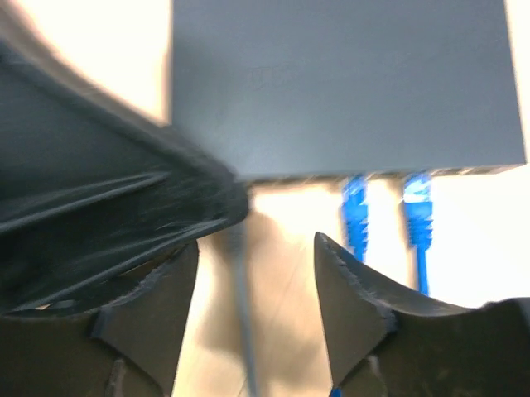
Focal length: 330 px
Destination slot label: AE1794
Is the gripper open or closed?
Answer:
It is open.
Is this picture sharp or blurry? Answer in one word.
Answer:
Blurry
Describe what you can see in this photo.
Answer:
A flat dark grey rectangular object lies on a pale, wood-coloured surface, with two blue connectors and a blurry grey cable at its lower edge. Black gripper fingers show at the bottom, and a large blurry black object fills much of the left side.
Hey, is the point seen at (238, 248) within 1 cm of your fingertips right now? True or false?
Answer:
false
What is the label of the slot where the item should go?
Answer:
The item should go in the slot labelled AE1794.
